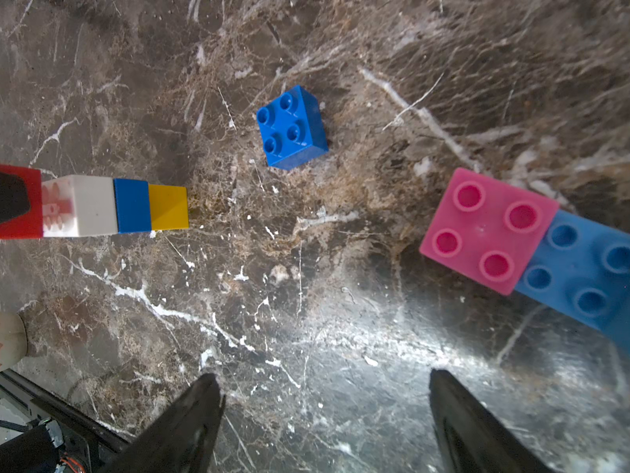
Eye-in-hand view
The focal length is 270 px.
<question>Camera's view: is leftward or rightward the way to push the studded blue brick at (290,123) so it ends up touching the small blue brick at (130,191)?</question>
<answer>leftward</answer>
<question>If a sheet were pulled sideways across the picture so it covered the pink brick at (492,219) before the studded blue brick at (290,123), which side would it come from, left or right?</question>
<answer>right</answer>
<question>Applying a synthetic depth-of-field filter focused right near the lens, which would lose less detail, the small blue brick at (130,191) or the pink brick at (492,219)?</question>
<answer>the pink brick</answer>
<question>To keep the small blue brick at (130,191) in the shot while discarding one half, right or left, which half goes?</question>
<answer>right</answer>
